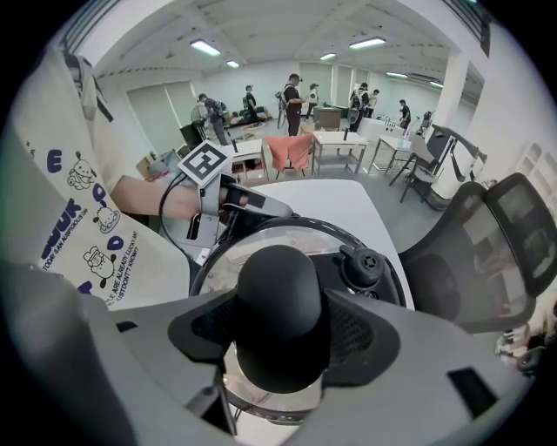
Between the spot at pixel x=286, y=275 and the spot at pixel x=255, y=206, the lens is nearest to the spot at pixel x=286, y=275.
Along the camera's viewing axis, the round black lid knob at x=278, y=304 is 0.077 m out.
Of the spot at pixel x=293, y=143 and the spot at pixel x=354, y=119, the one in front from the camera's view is the spot at pixel x=293, y=143.
